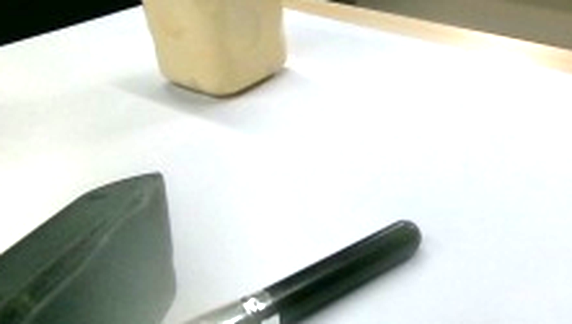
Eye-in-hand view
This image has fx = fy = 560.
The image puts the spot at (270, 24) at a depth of 43.2 cm.
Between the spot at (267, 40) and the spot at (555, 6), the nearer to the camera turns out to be the spot at (267, 40).
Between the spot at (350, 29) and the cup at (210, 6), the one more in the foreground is the cup at (210, 6).
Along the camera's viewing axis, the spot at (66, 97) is 47.0 cm out.
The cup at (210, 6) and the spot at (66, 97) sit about 15.0 cm from each other.
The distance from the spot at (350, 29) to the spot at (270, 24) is 13.1 cm.
